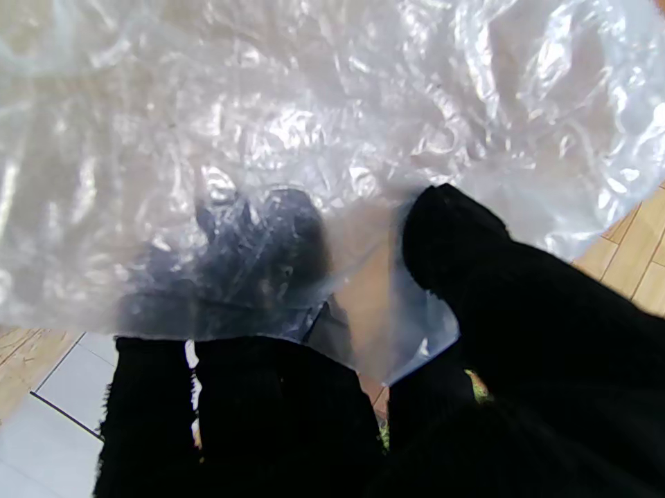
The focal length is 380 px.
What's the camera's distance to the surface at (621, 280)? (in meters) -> 0.34 m
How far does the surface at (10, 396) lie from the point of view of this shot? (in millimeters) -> 272 mm
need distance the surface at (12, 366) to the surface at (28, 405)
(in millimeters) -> 73 mm
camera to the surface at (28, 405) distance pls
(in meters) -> 0.30 m
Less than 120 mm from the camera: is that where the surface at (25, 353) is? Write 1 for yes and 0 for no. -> 0
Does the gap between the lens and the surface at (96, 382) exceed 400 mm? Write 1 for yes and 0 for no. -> 0
